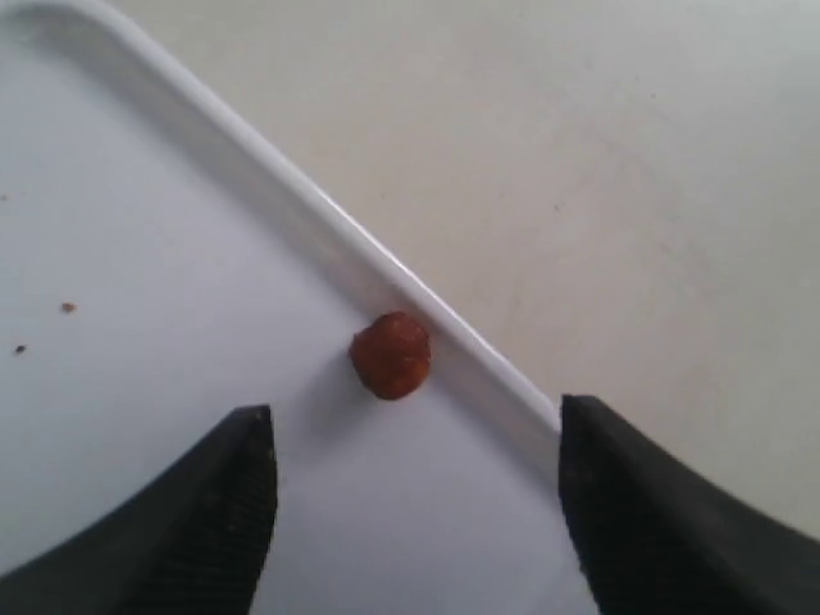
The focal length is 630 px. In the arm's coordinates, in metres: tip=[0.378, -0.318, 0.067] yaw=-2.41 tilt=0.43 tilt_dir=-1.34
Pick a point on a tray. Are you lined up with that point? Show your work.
Tray: pixel (221, 281)
Going straight down, the gripper lands at: (364, 389)
Offset right in the picture ~ -0.042 m
Offset up in the picture ~ 0.032 m
Picture right, in the arm's axes = (cos(yaw), sin(yaw)) = (cos(-2.41), sin(-2.41)) = (-0.744, -0.668)
Picture up, in the arm's axes = (-sin(yaw), cos(yaw)) = (0.668, -0.744)
Move = offset right * picture right + offset up * picture up = -0.042 * (-0.744, -0.668) + 0.032 * (0.668, -0.744) = (0.053, 0.004) m
Target = tip + move = (0.378, -0.318) + (0.053, 0.004) = (0.431, -0.314) m
Length of the move = sqrt(0.053**2 + 0.004**2) = 0.053 m
Lined up (within 0.02 m)? 0.053 >= 0.02, so no
